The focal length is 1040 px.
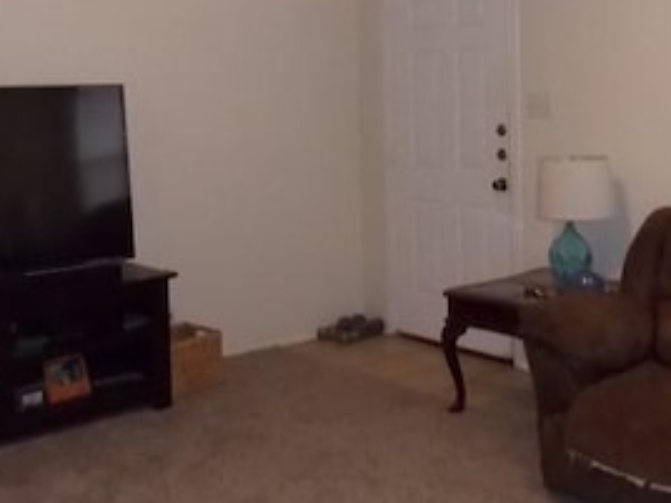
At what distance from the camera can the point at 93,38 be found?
4990 millimetres

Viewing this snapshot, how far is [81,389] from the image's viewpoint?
4651 millimetres

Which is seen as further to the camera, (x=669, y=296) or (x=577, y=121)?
(x=577, y=121)

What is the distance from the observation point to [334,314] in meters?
6.04

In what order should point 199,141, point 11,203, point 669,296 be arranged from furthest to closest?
point 199,141
point 11,203
point 669,296

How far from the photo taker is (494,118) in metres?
5.15

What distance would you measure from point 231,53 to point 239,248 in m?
1.03

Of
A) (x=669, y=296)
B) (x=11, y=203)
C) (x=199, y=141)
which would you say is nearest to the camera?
(x=669, y=296)

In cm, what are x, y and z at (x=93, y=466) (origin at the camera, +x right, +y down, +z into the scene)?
(-91, 82, 424)

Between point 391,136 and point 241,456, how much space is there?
222 centimetres

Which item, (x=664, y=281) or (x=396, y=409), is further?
(x=396, y=409)

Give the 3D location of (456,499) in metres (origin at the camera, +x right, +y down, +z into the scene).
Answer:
(0.43, 0.86, 3.69)

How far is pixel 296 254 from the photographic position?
5.83 meters

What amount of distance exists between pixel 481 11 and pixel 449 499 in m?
2.53

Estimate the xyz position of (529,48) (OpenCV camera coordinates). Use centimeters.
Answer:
(94, -98, 489)

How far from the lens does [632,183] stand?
4.51m

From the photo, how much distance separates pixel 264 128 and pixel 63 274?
1492 mm

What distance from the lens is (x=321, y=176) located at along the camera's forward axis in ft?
19.3

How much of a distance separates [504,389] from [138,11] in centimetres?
252

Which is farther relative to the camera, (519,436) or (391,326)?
(391,326)

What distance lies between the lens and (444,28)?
5341 mm

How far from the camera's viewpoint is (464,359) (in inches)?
214

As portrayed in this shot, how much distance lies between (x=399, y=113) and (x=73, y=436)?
2370mm
